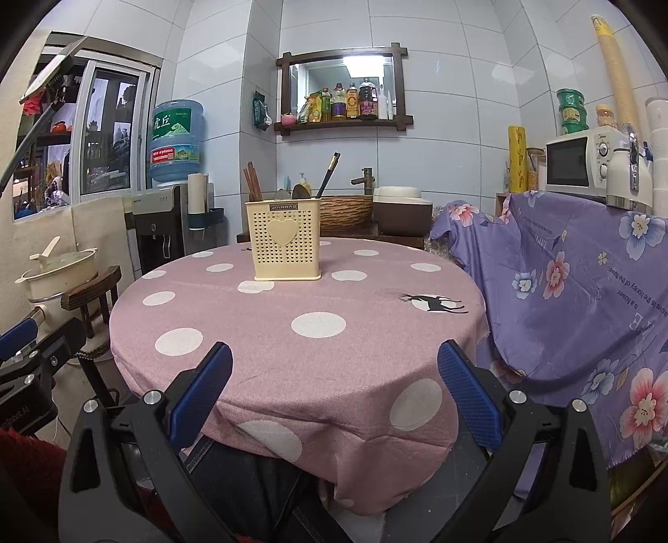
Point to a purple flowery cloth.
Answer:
(575, 292)

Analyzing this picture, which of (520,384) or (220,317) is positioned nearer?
(220,317)

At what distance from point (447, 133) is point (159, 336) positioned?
1484 millimetres

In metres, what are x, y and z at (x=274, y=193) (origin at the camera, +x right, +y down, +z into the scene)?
(-0.348, -0.447, 1.423)

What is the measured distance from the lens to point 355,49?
1.06 m

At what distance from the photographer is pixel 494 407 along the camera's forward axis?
0.199 ft

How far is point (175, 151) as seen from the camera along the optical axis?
0.86 meters

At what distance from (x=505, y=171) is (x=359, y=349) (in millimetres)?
1433

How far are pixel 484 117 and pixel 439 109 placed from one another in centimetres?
27.6

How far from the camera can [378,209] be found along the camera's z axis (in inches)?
36.81

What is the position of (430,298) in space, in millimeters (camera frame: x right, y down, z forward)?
(157, 46, 402)

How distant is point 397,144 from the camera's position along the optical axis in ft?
4.08

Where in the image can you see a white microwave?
(585, 163)

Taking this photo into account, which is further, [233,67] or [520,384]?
[233,67]

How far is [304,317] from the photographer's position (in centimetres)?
34.9

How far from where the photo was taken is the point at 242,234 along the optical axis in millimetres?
1068

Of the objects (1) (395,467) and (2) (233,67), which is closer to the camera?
(1) (395,467)

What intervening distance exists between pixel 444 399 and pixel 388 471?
0.12 metres

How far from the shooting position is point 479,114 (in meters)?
1.08
